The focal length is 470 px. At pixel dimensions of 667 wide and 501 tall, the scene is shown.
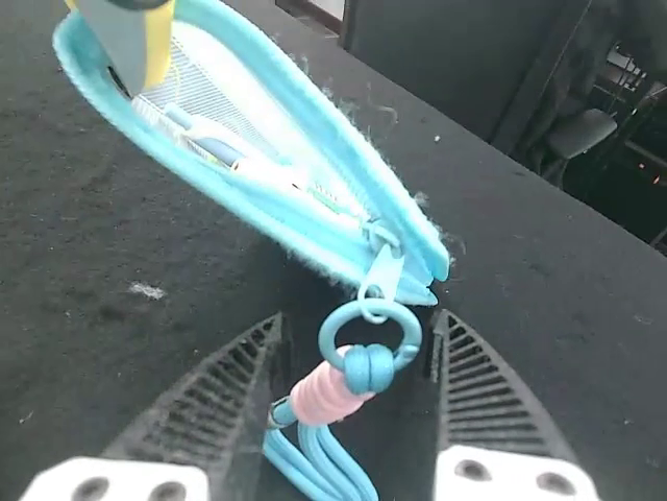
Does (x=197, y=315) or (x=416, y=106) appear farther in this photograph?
(x=416, y=106)

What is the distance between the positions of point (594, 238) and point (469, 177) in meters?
0.106

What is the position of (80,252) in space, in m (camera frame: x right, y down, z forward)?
(-0.129, 0.004, 0.250)

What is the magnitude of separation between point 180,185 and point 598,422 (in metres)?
0.278

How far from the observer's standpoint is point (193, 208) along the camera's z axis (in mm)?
290

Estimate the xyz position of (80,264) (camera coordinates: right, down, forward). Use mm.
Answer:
(-127, 11, 244)

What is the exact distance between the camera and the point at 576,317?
307 millimetres

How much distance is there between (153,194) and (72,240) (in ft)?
0.181

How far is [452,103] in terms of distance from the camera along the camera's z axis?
0.686 m

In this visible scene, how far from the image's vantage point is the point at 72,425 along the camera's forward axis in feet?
0.635

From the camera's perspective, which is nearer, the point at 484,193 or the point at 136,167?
the point at 136,167

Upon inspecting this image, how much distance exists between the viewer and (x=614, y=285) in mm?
338

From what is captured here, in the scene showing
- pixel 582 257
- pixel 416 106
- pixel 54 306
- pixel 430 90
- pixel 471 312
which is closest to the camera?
pixel 54 306

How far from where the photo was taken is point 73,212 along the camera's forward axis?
0.266 m

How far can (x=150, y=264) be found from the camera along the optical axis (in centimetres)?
25.5

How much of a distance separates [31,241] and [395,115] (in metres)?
0.305

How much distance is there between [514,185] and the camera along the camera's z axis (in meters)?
0.397
